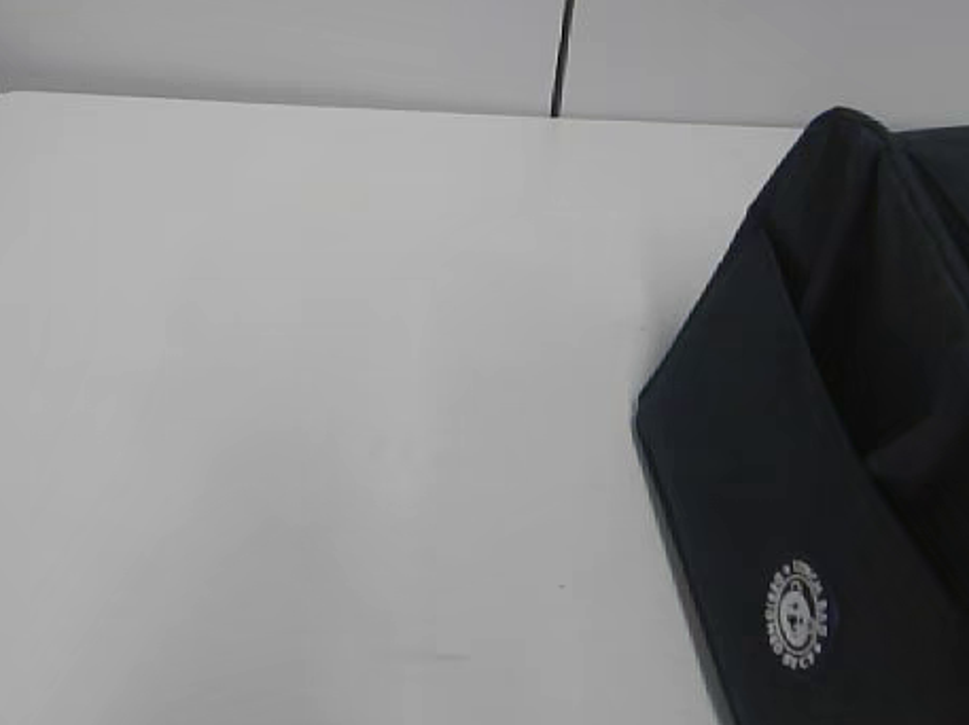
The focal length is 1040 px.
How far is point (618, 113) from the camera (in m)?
0.756
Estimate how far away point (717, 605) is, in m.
0.414
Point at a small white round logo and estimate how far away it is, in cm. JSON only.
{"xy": [798, 609], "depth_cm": 36.3}
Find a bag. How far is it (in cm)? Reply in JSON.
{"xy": [876, 410], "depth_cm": 34.6}
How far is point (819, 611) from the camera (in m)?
0.352
